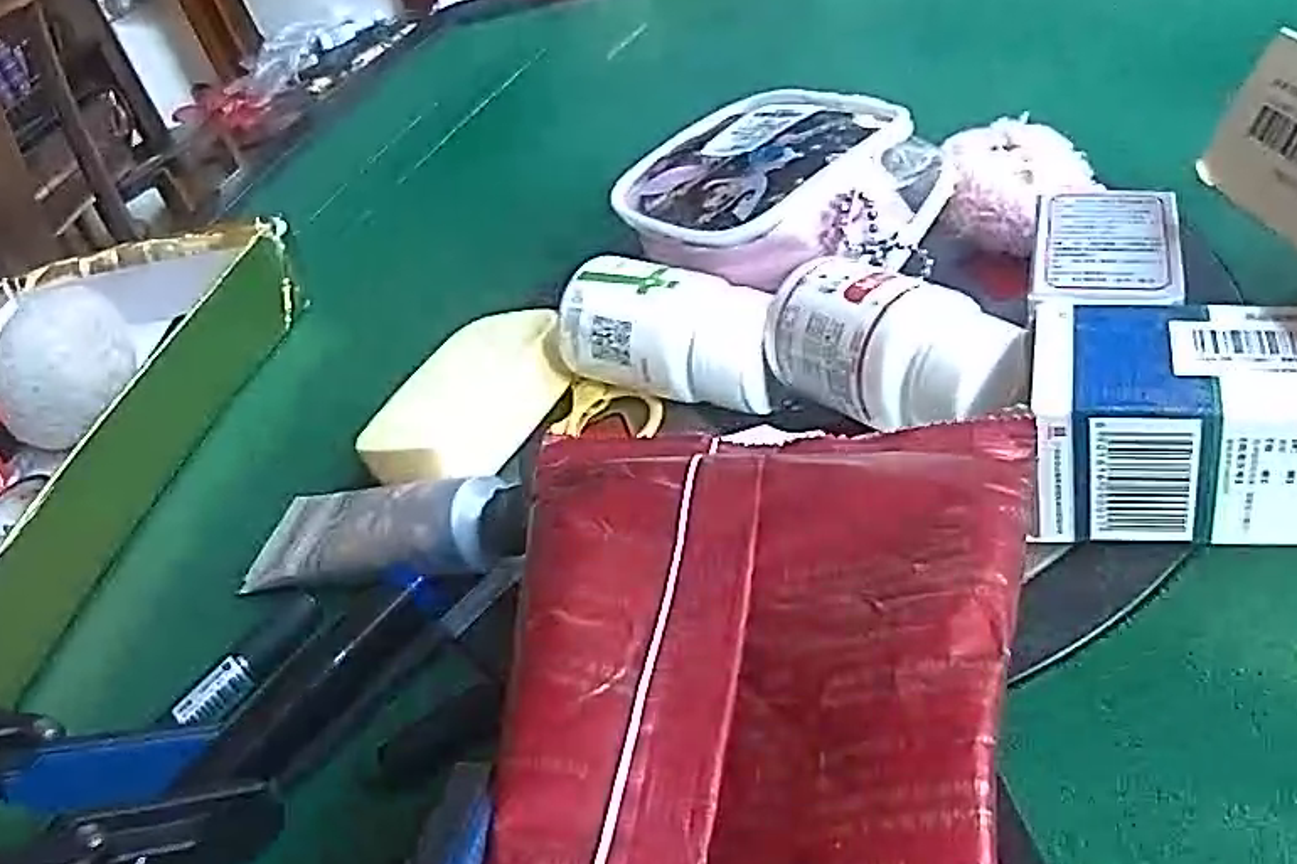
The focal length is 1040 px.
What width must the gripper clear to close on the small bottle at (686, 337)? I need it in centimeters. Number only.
3.2
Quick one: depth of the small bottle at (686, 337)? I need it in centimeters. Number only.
25.0
